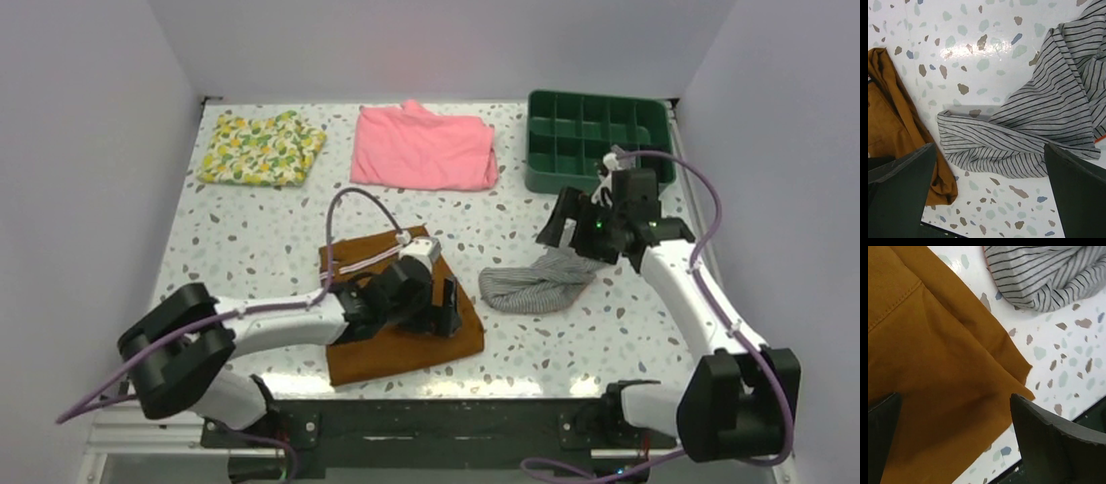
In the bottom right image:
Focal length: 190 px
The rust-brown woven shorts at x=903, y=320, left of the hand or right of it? left
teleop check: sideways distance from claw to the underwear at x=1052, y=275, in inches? 3.5 in to the right
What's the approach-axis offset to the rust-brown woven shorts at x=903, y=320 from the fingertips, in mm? roughly 32 mm
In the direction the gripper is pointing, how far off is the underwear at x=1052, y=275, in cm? roughly 10.1 cm
